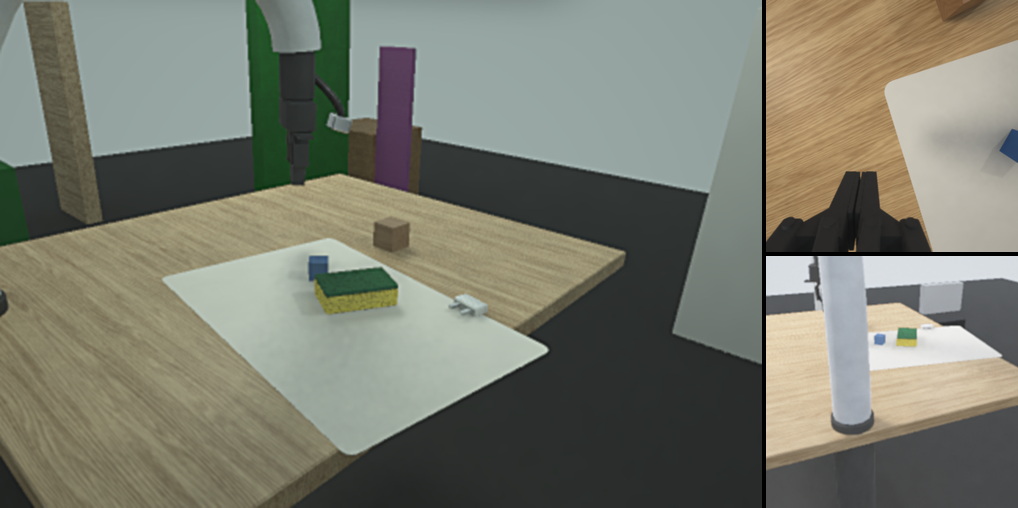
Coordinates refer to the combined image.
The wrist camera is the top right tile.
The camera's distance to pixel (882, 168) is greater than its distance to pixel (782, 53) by 0.045 m.
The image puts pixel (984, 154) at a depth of 0.218 m.
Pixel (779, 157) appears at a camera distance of 0.206 m.
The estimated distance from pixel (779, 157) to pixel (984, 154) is 0.253 m.
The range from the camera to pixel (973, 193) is 0.234 m.
